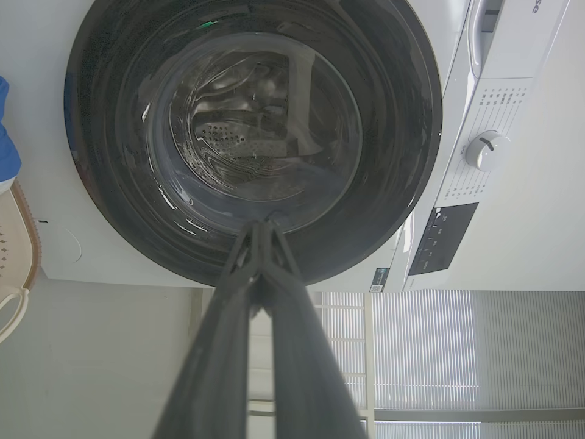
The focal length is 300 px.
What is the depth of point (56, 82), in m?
0.399
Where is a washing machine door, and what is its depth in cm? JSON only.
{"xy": [406, 122], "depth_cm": 38.1}
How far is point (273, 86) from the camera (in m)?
0.423
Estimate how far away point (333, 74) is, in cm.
38.0
